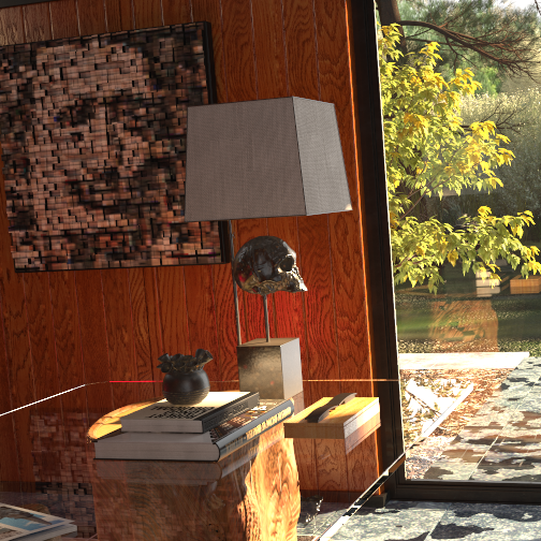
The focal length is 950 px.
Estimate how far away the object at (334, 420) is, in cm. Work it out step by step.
Edge pixels: (288, 419), (377, 415)
Physical size ≈ 19.6 cm
Size in pixels = sqrt((377 - 288)^2 + (419 - 415)^2) = 89 px
Distance from the camera = focal length * physical size / size in pixels = 950 * 19.6 / 89 = 209.2 cm
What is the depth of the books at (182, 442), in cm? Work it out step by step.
Edge pixels: (96, 458), (292, 414)
Physical size ≈ 43.5 cm
Size in pixels = sqrt((292 - 96)^2 + (458 - 414)^2) = 201 px
Distance from the camera = focal length * physical size / size in pixels = 950 * 43.5 / 201 = 205.6 cm
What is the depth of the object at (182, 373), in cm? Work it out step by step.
Edge pixels: (198, 348), (198, 403)
Physical size ≈ 11.8 cm
Size in pixels = 403 - 348 = 55 px
Distance from the camera = focal length * physical size / size in pixels = 950 * 11.8 / 55 = 203.8 cm
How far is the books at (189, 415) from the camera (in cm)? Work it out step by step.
Edge pixels: (120, 423), (259, 400)
Physical size ≈ 30.5 cm
Size in pixels = sqrt((259 - 120)^2 + (423 - 400)^2) = 141 px
Distance from the camera = focal length * physical size / size in pixels = 950 * 30.5 / 141 = 205.5 cm
